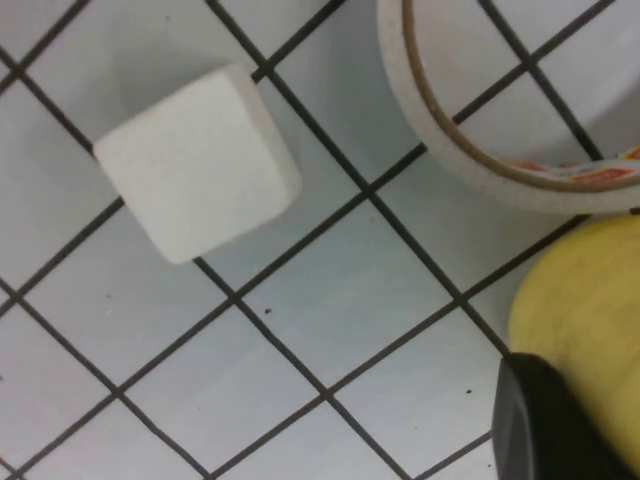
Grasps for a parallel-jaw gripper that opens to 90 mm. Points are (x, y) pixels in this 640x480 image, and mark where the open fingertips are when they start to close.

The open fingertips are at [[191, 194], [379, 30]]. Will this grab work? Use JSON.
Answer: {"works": false, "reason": "finger_hits_object"}

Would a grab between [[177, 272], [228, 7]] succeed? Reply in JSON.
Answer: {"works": true}

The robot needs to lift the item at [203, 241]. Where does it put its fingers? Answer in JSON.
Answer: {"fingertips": [[126, 212], [324, 96]]}

